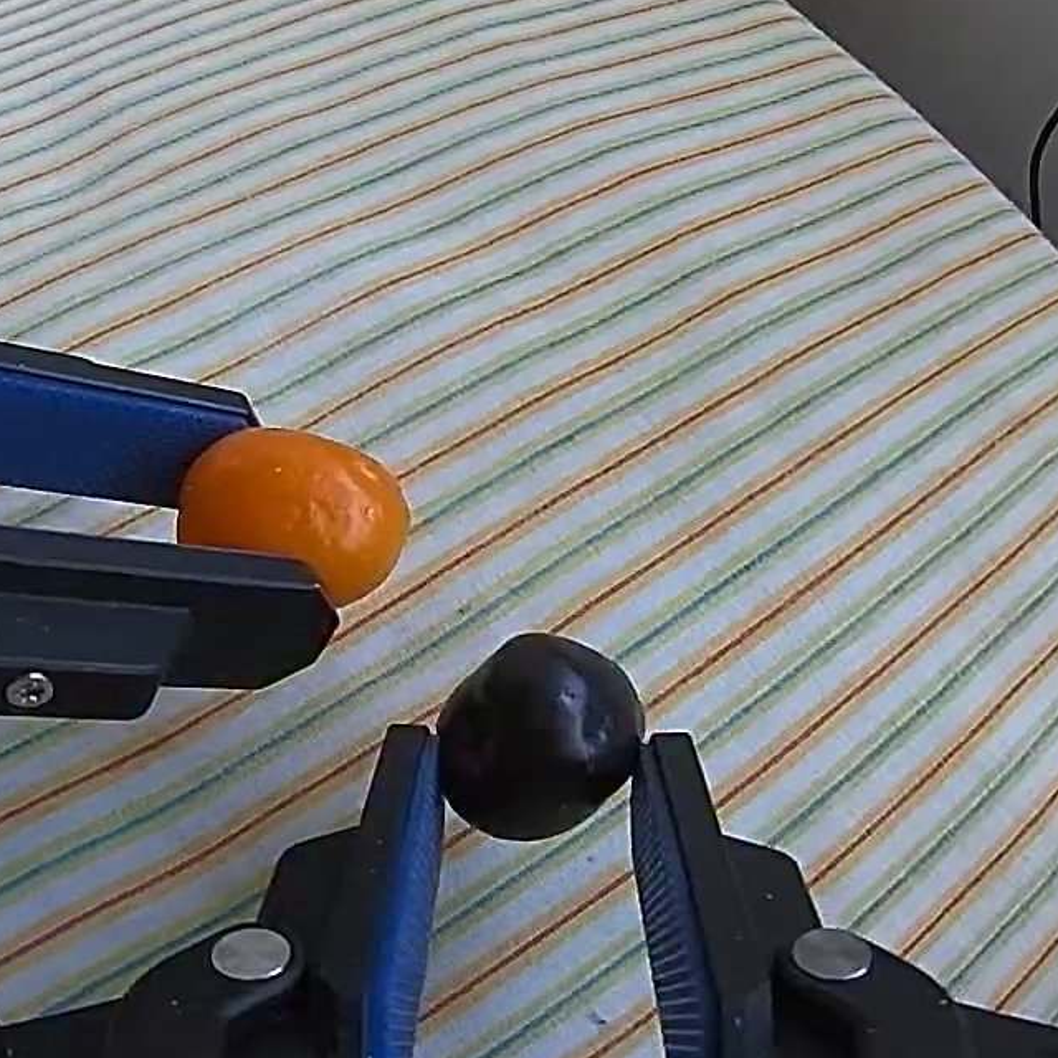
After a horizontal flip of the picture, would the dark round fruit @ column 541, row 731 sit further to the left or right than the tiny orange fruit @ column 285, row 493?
left
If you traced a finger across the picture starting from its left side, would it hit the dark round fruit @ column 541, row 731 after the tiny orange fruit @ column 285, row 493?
yes
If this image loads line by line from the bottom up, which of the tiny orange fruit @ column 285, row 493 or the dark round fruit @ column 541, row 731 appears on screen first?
the dark round fruit
